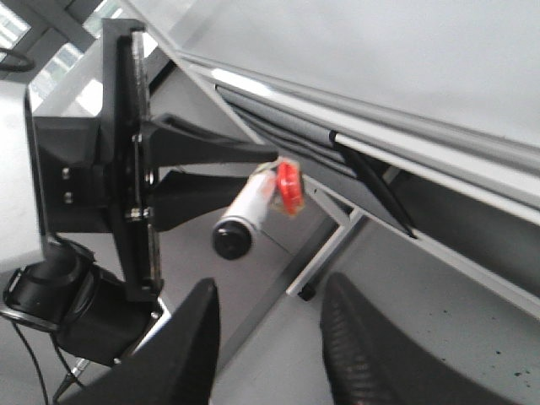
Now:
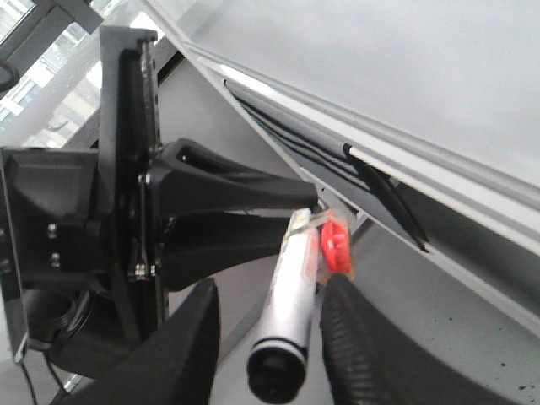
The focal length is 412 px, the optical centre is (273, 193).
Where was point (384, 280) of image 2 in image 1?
[379, 278]
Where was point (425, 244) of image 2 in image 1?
[413, 230]
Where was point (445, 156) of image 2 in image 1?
[415, 121]
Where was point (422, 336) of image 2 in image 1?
[419, 329]
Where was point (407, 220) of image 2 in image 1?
[394, 206]
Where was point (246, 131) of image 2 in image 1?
[239, 135]
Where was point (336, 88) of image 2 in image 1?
[316, 71]
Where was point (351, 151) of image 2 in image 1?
[337, 138]
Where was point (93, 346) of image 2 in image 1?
[98, 330]
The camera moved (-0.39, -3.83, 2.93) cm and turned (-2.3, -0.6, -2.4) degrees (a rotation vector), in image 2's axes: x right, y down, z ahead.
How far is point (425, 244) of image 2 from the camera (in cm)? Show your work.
Match in image 1: (413, 230)
Lens distortion: small
Corrected for the turn = (413, 230) rotated by (2.3, 0.6, 2.4) degrees = (416, 219)
Disparity in y = 219 - 244 = -25 px
Pixels from centre = 219 - 193 = 26 px
Depth = (focal length × move down - pixels from centre × move ahead) / disparity = (412 × (-3.83) - 26 × 2.93) / (-25) = (-1577.96 - 76.18) / (-25) = -1654.14 / (-25) = 66.2 cm
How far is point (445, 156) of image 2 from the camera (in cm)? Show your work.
Match in image 1: (415, 121)
Lens distortion: small
Corrected for the turn = (415, 121) rotated by (2.3, 0.6, 2.4) degrees = (424, 110)
Disparity in y = 110 - 156 = -46 px
Pixels from centre = 110 - 193 = -83 px
Depth = (focal length × move down - pixels from centre × move ahead) / disparity = (412 × (-3.83) - (-83) × 2.93) / (-46) = (-1577.96 - (-243.19)) / (-46) = -1334.77 / (-46) = 29.0 cm
